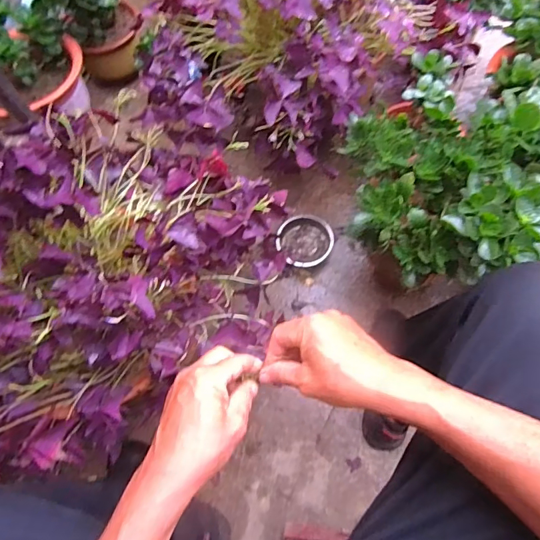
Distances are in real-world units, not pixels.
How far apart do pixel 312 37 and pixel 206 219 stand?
1.297ft

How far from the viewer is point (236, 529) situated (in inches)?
32.78

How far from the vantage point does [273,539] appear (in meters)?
0.821

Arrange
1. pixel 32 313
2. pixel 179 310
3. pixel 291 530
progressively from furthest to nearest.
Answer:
pixel 291 530 → pixel 179 310 → pixel 32 313

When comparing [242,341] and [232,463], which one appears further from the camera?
[232,463]

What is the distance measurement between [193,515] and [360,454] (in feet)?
1.041

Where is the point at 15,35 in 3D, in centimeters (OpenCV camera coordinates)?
(-54.9, -51.6, 96.6)

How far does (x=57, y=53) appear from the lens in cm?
104.7

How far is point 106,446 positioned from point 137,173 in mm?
454

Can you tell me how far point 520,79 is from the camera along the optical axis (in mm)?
786

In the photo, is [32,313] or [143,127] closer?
[32,313]

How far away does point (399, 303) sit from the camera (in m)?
0.967

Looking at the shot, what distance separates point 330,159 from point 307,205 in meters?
0.166

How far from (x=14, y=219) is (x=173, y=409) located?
0.400m

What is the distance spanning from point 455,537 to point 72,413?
0.487m

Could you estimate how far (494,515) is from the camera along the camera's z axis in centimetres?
41.2

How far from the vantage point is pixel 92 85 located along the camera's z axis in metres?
1.244

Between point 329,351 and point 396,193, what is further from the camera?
point 396,193

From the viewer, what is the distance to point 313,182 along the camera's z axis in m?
1.078

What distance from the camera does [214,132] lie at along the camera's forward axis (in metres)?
0.857

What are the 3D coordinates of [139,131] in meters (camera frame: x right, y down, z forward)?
(-0.233, -0.257, 0.801)

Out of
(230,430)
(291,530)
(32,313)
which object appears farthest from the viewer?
(291,530)

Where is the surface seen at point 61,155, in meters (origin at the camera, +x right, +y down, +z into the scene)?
(-0.292, -0.167, 0.635)
